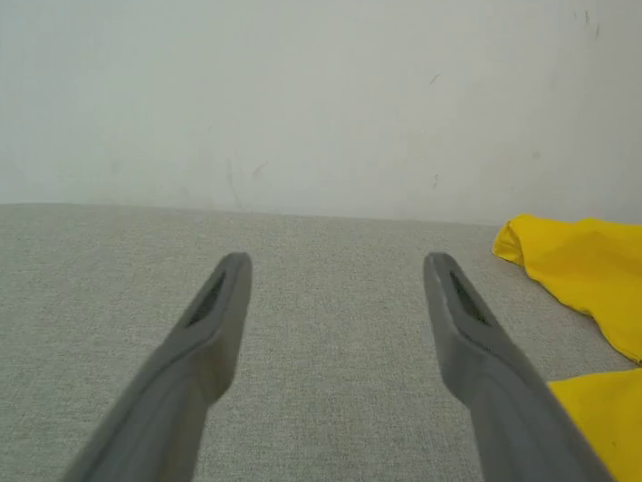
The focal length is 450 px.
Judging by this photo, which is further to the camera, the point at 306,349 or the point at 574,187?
the point at 574,187

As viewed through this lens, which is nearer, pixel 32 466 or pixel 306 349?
pixel 32 466

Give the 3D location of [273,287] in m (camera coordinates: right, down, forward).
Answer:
(-0.033, 0.033, 0.331)

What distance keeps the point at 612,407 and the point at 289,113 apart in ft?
1.413

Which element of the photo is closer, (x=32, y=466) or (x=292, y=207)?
(x=32, y=466)

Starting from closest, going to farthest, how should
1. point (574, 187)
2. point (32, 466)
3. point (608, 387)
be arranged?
point (32, 466), point (608, 387), point (574, 187)

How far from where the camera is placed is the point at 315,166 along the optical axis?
1.869 feet

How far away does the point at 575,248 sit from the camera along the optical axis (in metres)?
0.346

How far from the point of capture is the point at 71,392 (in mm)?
249

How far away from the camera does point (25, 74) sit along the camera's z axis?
513mm

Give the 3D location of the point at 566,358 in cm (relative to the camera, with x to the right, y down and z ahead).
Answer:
(15.6, 7.5, 28.0)

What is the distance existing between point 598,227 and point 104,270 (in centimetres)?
38.6

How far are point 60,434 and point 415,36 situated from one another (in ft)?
1.537

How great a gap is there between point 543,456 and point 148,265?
335 mm

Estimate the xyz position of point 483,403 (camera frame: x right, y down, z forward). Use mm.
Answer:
(27, 27, 75)

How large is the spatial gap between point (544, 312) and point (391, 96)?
310 mm

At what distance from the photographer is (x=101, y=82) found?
1.697 feet

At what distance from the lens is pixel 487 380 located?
0.075 metres

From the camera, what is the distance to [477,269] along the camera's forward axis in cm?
36.8

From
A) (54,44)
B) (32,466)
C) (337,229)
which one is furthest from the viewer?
(54,44)

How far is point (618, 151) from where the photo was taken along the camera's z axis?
0.547 m

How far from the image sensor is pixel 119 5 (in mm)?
472
